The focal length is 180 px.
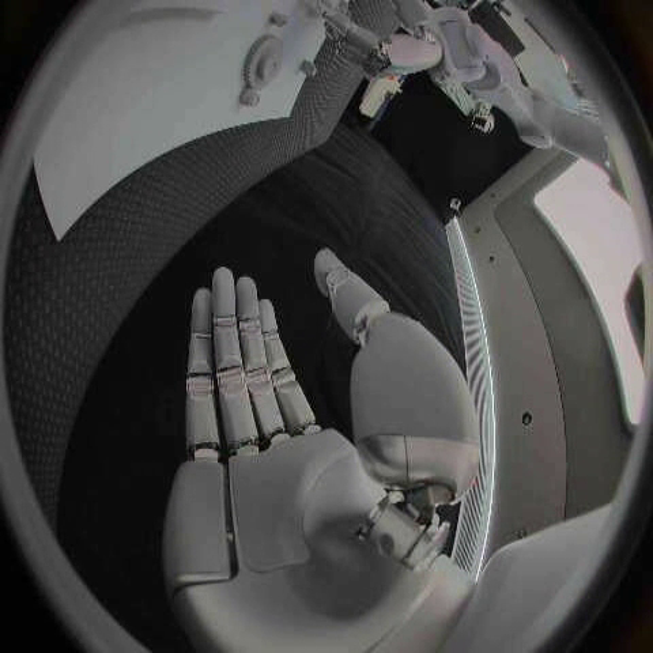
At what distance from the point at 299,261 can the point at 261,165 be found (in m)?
0.48

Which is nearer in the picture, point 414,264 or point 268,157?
point 268,157

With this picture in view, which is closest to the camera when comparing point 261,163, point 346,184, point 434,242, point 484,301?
point 261,163

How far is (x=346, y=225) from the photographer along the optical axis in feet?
3.32

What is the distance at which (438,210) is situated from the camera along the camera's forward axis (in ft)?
7.37

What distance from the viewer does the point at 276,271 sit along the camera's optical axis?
28.25 inches

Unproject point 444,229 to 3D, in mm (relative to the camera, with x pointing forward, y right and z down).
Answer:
(2212, 1807, -1143)

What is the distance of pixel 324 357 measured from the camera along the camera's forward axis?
0.73m

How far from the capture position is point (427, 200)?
7.029 feet

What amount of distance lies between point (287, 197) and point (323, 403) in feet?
2.61

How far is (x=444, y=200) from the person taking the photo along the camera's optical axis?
6.945 ft

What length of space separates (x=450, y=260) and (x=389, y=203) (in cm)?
127.8

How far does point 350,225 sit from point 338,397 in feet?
2.59

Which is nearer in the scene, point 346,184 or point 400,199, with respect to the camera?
point 346,184

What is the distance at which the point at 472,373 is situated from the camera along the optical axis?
1329 millimetres

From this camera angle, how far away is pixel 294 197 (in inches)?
33.96

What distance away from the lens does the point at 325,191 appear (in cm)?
100.3

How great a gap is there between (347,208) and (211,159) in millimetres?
1020

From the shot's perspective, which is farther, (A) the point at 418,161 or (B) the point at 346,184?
(A) the point at 418,161

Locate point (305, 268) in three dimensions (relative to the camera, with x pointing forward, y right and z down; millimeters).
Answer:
(794, -71, -203)

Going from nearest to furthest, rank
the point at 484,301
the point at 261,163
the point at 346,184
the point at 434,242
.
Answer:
the point at 261,163, the point at 346,184, the point at 484,301, the point at 434,242

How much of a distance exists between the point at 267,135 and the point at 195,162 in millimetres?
163

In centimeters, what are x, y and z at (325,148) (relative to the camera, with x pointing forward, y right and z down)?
(114.0, 3.3, -106.6)
